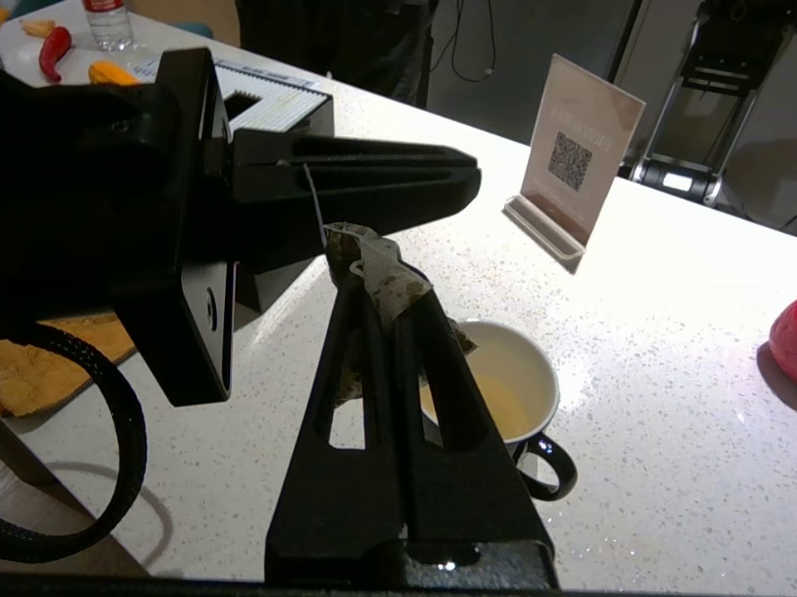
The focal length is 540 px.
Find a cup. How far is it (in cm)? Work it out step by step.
Location: (513, 371)
Edge pixels: (489, 321), (568, 492)
Apparent size = sqrt((568 - 489)**2 + (492 - 321)**2) = 188 px
True size ~ 11.2 cm
Distance = focal length * true size / apparent size = 540 * 11.2 / 188 = 32.2 cm
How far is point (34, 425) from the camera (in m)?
0.432
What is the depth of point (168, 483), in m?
0.389
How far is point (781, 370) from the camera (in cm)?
42.8
